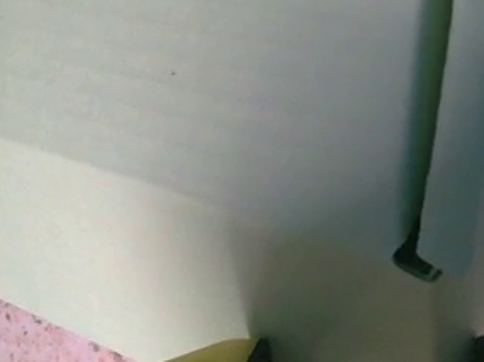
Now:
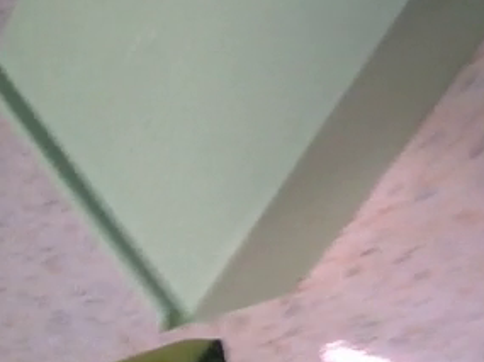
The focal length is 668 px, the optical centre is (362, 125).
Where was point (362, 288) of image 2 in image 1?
hidden
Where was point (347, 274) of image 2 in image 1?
hidden
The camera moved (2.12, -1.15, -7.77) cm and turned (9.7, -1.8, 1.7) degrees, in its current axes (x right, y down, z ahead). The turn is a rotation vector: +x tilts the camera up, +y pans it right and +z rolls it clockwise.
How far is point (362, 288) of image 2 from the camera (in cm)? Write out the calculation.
Same point in image 1: hidden, so can't triangulate
Depth ~ 18.2 cm
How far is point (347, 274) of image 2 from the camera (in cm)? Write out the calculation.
Same point in image 1: hidden, so can't triangulate
Depth ~ 18.4 cm
